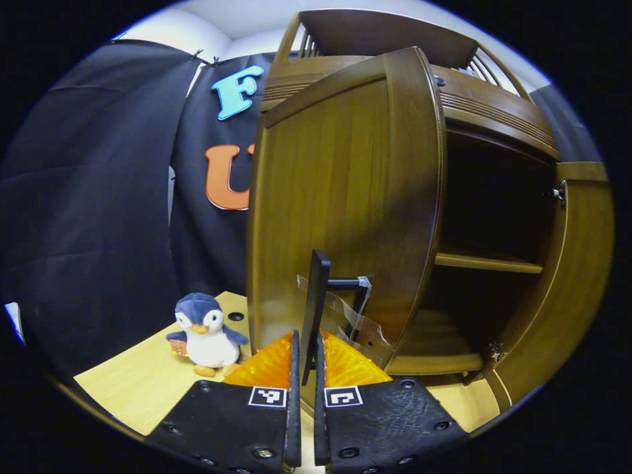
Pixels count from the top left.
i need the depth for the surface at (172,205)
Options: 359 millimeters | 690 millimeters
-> 690 millimeters
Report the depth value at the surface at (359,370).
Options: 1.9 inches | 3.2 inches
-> 3.2 inches
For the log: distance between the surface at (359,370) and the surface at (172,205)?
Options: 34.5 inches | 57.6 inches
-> 34.5 inches
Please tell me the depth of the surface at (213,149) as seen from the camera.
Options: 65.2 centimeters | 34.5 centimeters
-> 65.2 centimeters
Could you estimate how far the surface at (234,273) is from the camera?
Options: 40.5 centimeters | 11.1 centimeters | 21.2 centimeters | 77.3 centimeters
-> 77.3 centimeters
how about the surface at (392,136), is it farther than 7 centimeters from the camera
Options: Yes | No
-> Yes
